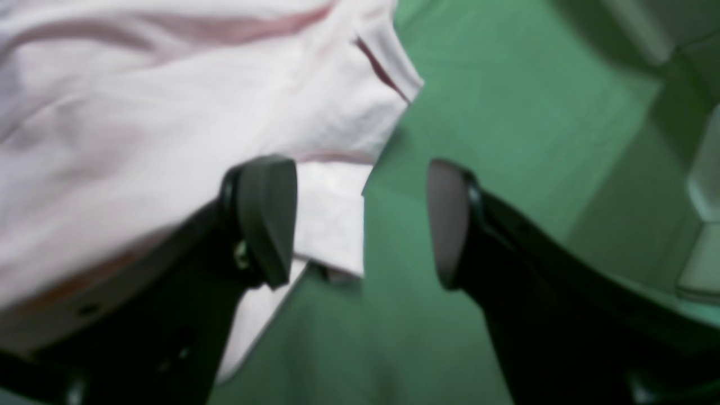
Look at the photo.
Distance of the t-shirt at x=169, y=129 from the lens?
About 0.217 m from the camera.
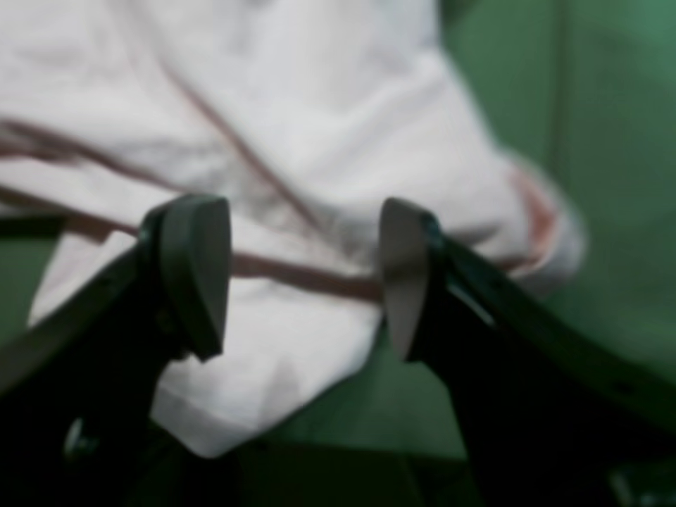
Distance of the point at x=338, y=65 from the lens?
About 0.221 m from the camera.
